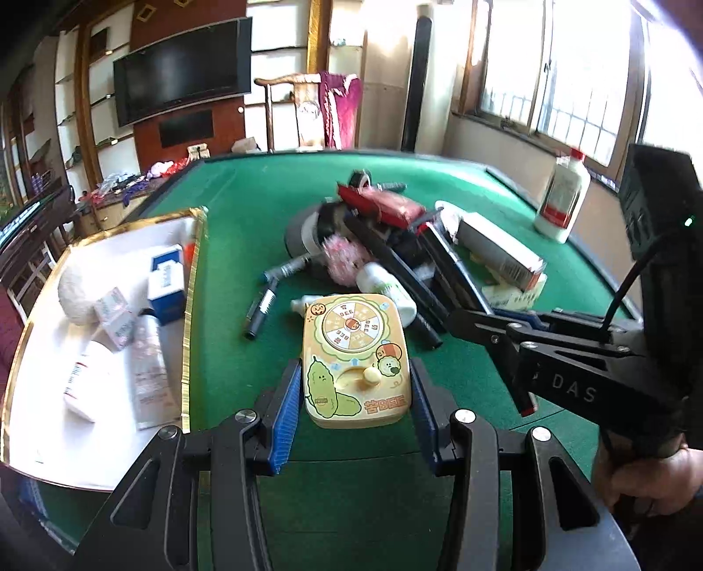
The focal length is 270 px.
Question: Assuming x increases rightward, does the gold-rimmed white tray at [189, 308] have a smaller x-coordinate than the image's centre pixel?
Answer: yes

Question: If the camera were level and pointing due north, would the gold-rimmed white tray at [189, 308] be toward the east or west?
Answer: west

